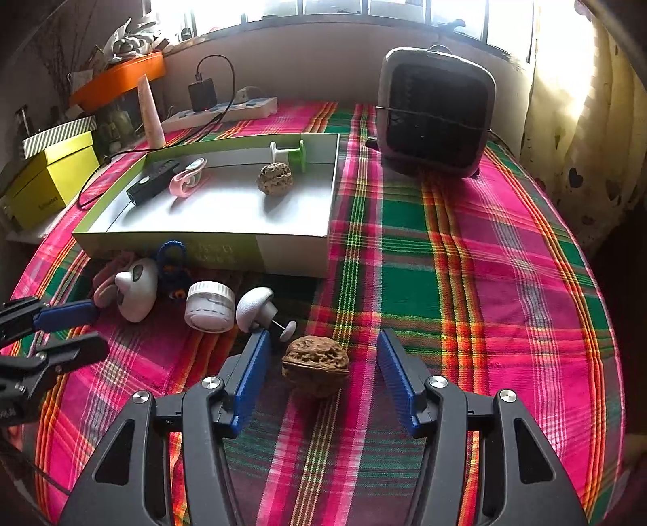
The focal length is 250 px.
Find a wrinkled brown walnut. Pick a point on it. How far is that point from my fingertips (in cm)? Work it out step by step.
Where the fingertips would meet: at (323, 340), depth ≈ 12.9 cm
Wrinkled brown walnut: at (315, 362), depth ≈ 9.7 cm
Forward = object depth - fingertip depth = 9.7 - 12.9 = -3.2 cm
Right of the fingertips ≈ -0.4 cm
Down from the fingertips ≈ 0.1 cm
Total distance = √(forward² + right² + down²) = √((-3.2)² + (-0.4)² + 0.1²) = 3.2 cm
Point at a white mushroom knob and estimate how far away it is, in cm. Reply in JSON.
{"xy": [254, 309], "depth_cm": 11.2}
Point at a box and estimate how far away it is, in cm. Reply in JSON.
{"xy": [225, 232], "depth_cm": 12.6}
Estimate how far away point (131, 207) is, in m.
0.212
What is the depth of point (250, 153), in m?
0.231
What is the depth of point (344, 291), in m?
0.146
